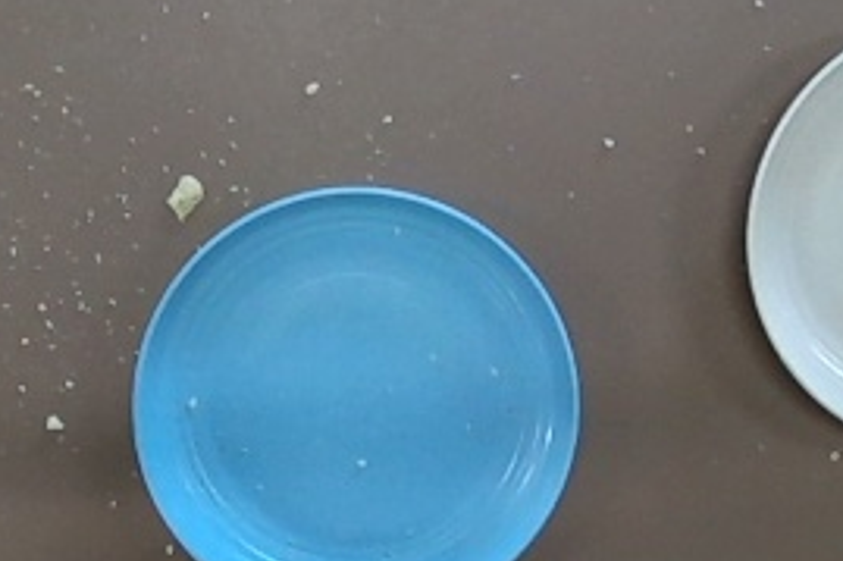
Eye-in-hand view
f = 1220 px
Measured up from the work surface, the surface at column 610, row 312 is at 0.0 cm.
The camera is 55.4 cm above the work surface.
